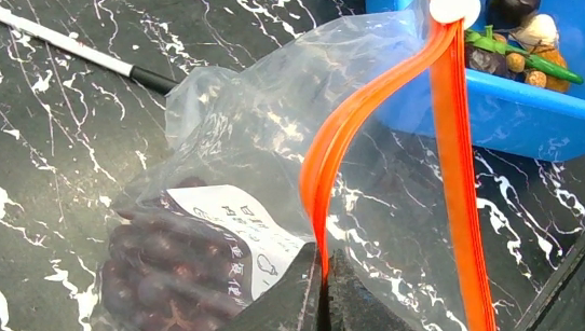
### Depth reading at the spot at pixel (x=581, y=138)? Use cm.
43.2 centimeters

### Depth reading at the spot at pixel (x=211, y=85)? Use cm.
42.0 centimeters

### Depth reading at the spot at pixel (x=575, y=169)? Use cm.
52.4 centimeters

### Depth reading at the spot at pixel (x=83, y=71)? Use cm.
40.0 centimeters

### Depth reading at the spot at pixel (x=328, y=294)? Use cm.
11.1 centimeters

